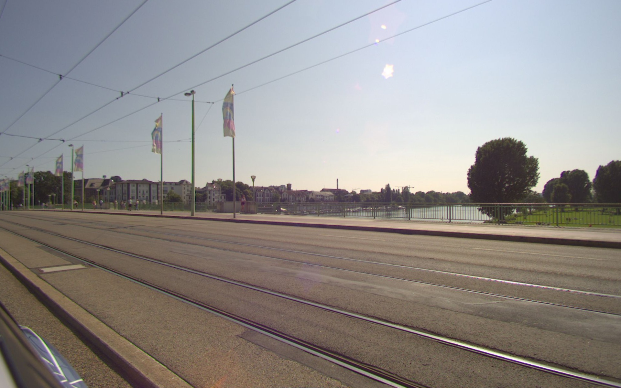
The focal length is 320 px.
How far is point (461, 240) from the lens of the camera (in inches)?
479

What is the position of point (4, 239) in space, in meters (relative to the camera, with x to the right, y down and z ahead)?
(-11.35, 1.72, 12.16)

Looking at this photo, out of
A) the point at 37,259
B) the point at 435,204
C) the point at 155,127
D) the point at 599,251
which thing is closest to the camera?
the point at 37,259

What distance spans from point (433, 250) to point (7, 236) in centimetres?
1681

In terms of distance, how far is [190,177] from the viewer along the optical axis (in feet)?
92.5

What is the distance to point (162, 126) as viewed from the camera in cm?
3249

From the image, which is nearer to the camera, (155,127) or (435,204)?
(435,204)

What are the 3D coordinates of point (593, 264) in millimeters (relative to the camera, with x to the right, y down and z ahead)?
(6492, 1565, 7285)

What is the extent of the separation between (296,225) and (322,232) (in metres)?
4.39

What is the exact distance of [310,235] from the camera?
13987 mm

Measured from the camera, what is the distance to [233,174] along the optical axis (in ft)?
79.7

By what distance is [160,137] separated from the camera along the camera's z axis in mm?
32186

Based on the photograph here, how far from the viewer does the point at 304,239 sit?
12404 mm

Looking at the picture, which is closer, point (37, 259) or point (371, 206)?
point (37, 259)

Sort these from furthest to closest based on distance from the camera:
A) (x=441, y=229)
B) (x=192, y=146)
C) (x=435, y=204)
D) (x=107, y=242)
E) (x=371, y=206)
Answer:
(x=192, y=146)
(x=371, y=206)
(x=435, y=204)
(x=441, y=229)
(x=107, y=242)

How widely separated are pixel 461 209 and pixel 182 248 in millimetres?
15151

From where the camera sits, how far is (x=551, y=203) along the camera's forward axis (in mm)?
15435

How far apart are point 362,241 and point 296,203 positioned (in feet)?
50.1

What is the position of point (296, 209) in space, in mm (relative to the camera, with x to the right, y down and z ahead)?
(-783, 1287, 26435)

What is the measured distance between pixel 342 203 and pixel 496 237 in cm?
1199

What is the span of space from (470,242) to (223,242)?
857cm

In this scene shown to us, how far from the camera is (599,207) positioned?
47.1 feet

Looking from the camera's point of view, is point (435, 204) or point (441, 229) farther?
point (435, 204)
